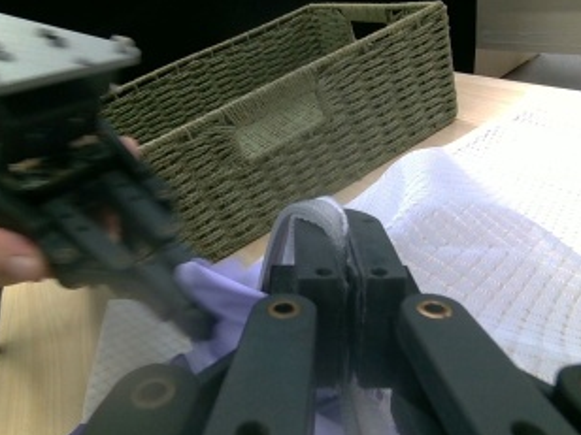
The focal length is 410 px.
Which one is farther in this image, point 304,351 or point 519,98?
point 519,98

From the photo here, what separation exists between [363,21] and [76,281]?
45.7cm

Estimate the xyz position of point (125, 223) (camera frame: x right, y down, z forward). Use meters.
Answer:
(-0.080, 0.003, 0.201)

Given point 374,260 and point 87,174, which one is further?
point 87,174

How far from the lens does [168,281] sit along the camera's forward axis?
182 millimetres

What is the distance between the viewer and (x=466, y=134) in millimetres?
395

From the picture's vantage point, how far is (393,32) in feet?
1.18

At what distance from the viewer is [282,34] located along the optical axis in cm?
57.1

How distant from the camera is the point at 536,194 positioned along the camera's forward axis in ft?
1.00

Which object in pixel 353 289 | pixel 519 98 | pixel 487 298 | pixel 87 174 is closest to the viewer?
pixel 353 289

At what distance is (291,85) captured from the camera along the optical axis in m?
0.34

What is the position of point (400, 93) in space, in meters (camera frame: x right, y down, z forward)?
(0.104, -0.117, 0.384)

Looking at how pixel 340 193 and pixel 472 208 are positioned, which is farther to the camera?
pixel 340 193

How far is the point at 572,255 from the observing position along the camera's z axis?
0.25m

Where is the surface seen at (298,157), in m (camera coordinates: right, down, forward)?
(0.008, -0.053, 0.364)

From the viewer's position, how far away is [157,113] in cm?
53.7

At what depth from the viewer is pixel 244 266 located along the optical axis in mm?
352

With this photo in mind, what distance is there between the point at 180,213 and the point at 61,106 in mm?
170

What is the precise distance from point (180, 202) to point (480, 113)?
314 millimetres

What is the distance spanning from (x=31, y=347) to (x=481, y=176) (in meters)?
0.41

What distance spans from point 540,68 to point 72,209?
1795 millimetres

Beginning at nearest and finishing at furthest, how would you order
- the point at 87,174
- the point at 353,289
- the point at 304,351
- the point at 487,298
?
1. the point at 304,351
2. the point at 353,289
3. the point at 87,174
4. the point at 487,298

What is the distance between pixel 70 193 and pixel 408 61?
310 millimetres
